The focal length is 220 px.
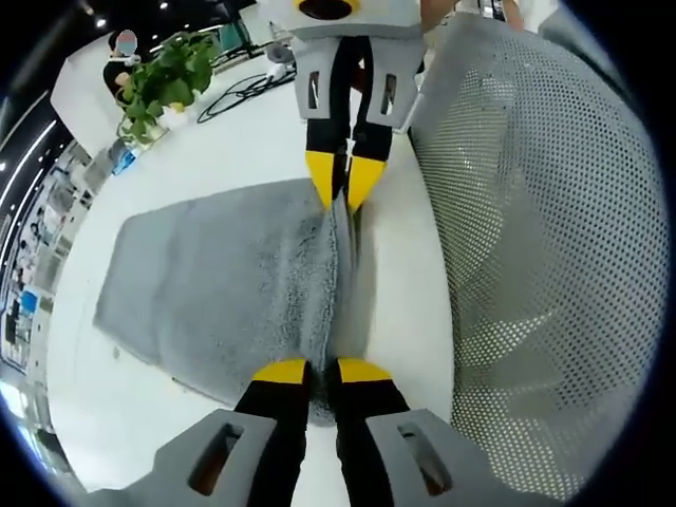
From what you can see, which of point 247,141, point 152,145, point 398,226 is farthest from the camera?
point 152,145

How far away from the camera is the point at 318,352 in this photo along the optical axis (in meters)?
0.116

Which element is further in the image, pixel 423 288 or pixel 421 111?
pixel 421 111

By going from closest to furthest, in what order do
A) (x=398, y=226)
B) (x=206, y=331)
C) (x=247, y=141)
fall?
(x=206, y=331), (x=398, y=226), (x=247, y=141)

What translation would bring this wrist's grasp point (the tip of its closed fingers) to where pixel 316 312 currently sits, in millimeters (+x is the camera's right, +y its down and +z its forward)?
(-6, -19, 4)

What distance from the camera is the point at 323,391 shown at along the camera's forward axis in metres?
0.102

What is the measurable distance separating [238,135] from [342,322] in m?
0.336

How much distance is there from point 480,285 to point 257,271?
15.4cm

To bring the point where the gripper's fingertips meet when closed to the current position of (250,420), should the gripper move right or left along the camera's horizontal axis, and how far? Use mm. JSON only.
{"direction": "left", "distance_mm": 22}

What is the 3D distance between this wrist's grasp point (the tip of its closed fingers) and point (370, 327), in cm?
3.0

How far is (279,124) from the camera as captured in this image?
0.290m

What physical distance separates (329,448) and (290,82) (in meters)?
0.621

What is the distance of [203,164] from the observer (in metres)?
0.289

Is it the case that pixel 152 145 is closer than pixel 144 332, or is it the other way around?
pixel 144 332

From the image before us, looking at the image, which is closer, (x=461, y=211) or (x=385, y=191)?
(x=461, y=211)

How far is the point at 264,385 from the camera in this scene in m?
0.078

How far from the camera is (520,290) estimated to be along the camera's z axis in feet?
0.307

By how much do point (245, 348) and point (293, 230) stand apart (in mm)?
89

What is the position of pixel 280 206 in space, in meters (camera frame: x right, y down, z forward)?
(-0.041, -0.042, 0.180)

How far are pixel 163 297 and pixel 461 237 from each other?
0.826 feet

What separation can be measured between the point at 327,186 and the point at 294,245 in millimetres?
48

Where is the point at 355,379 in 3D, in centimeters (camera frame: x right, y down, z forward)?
(1.1, 5.1, 8.4)

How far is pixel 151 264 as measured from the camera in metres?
0.180

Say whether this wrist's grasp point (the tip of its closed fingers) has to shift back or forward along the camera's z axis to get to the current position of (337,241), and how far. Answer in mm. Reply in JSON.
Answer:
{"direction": "forward", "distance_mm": 26}

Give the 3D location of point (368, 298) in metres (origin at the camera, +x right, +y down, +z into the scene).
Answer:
(0.025, 0.027, 0.144)

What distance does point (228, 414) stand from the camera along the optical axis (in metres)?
0.054

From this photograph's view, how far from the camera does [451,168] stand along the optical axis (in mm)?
164
